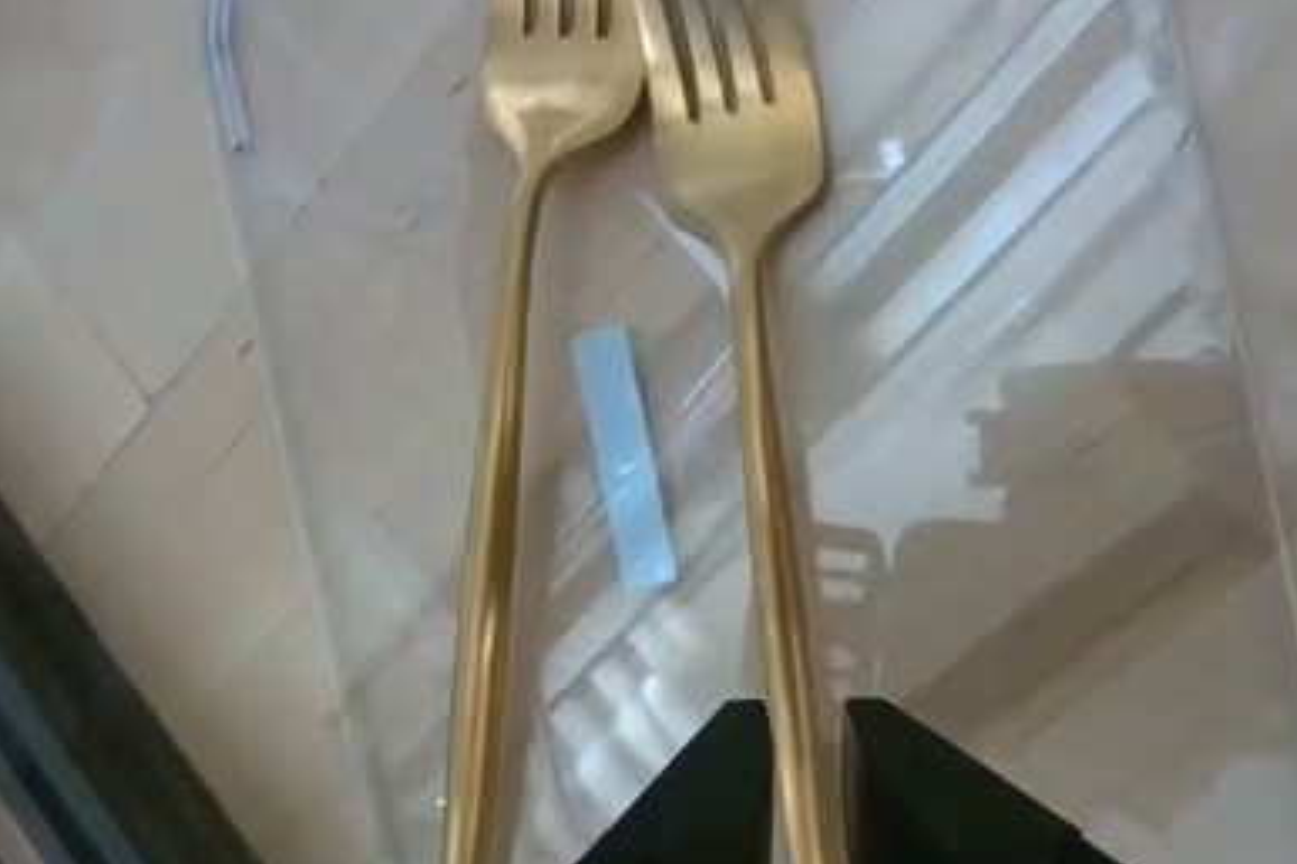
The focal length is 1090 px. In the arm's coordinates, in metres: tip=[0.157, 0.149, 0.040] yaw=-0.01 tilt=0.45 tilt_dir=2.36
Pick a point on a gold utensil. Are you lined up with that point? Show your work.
Gold utensil: at (566, 68)
Spot straight below the gripper: (886, 668)
Error right in the picture ≈ -0.045 m
Error up in the picture ≈ 0.088 m
Picture right, in the arm's axes = (cos(yaw), sin(yaw)) = (cos(-0.01), sin(-0.01)) = (1.000, -0.010)
Picture up, in the arm's axes = (-sin(yaw), cos(yaw)) = (0.010, 1.000)
Move = error right × picture right + error up × picture up = -0.045 × (1.000, -0.010) + 0.088 × (0.010, 1.000) = (-0.044, 0.088) m
Goal = tip + move = (0.157, 0.149) + (-0.044, 0.088) = (0.113, 0.237) m
Distance to move = √((-0.044)² + 0.088²) = 0.098 m
Lined up (within 0.02 m)? 0.098 ≥ 0.02, so no
